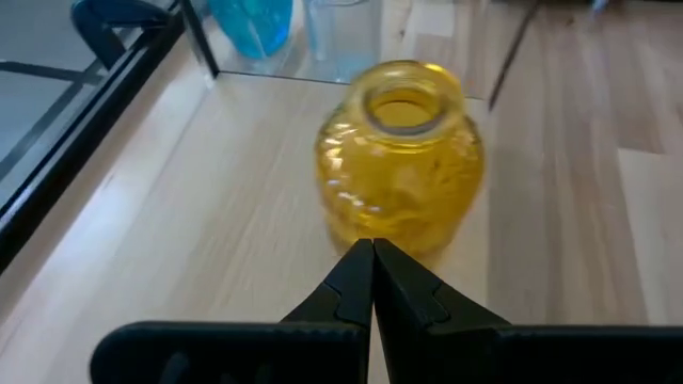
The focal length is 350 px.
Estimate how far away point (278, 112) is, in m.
0.267
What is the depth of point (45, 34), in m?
1.933
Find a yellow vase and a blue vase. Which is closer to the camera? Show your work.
Yellow vase: pixel (399, 150), depth: about 11.7 cm
Blue vase: pixel (254, 20), depth: about 29.5 cm
Depths: 11.7 < 29.5
Closer: yellow vase
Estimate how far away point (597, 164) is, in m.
0.254
